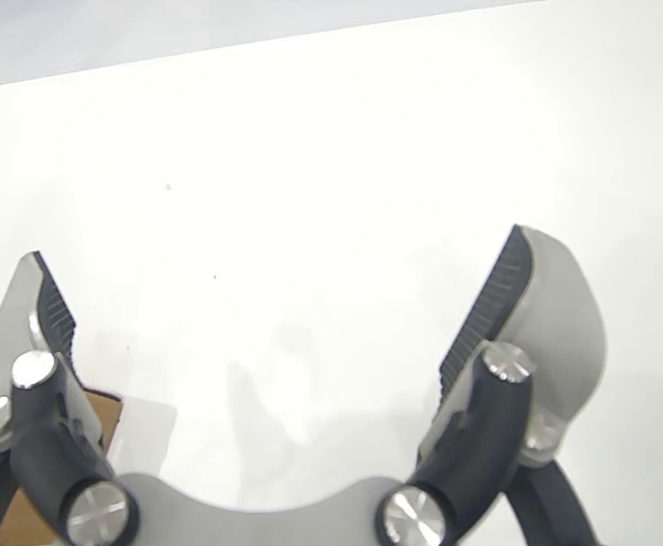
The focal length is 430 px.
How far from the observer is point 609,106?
0.980 feet

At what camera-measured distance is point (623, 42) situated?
0.321m

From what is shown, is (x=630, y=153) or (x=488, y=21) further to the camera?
(x=488, y=21)

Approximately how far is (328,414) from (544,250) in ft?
0.583

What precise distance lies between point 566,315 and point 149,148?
37.3cm

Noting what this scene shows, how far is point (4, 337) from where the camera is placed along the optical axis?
80 millimetres

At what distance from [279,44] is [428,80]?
156mm

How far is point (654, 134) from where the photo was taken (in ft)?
0.932

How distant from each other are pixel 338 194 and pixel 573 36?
21.2cm

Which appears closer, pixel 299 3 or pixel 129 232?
pixel 129 232

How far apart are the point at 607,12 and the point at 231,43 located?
150.7cm

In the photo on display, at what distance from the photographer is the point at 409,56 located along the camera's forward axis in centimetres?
35.7

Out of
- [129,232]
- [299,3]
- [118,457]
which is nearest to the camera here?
[118,457]

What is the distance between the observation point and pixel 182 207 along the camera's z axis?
0.331 m

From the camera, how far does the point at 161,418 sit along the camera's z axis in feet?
0.845

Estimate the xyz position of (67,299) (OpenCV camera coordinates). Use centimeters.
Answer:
(-20.4, 2.3, 31.1)

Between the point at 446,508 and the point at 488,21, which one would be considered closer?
the point at 446,508

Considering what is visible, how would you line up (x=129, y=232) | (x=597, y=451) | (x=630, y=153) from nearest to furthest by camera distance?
(x=597, y=451) < (x=630, y=153) < (x=129, y=232)

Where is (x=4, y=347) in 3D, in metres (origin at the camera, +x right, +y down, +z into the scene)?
(-0.067, 0.016, 0.079)

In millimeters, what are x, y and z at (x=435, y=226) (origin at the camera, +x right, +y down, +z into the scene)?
(67, -30, 283)

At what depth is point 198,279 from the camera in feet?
0.977

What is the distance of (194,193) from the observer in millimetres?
335

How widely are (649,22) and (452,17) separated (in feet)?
0.446
